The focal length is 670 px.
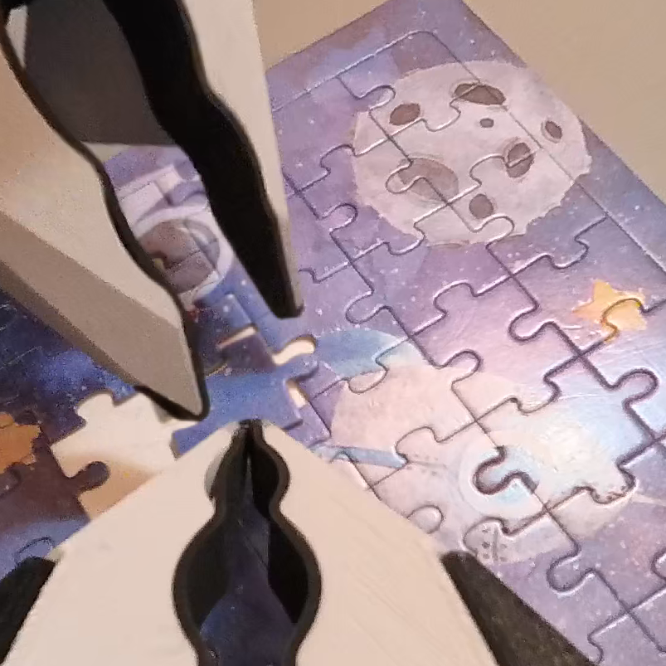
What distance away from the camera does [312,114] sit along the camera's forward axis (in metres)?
0.217

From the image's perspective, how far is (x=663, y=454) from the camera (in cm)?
16.5

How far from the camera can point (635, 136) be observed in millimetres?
212

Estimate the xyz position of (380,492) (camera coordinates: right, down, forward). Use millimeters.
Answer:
(11, 40, 159)

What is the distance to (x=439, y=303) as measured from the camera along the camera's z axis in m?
0.186

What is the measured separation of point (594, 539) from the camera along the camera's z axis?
0.507 feet

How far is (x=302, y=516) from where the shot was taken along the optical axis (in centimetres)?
10.1

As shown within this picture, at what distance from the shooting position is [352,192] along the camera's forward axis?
203mm

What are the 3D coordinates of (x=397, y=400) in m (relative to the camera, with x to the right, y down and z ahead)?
(0.016, 0.019, 0.172)

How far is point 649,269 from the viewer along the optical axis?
7.52 inches

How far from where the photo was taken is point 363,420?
169mm
